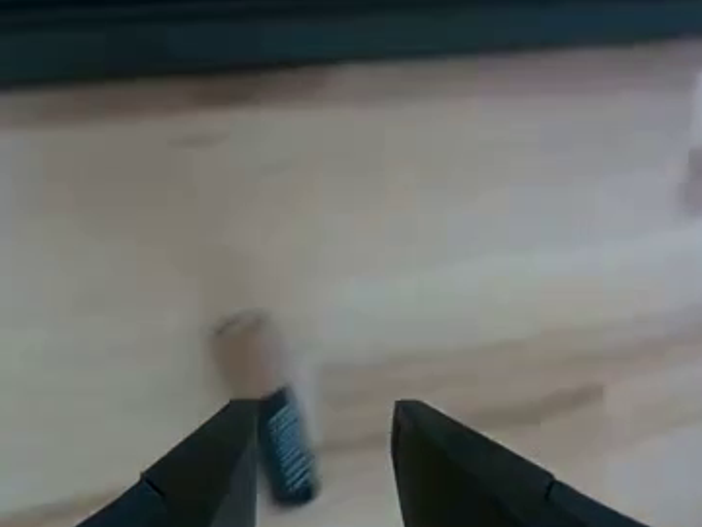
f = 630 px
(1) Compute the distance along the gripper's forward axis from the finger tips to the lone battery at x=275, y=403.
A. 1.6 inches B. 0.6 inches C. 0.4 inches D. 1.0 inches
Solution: A
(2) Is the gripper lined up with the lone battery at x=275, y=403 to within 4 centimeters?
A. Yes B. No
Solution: A
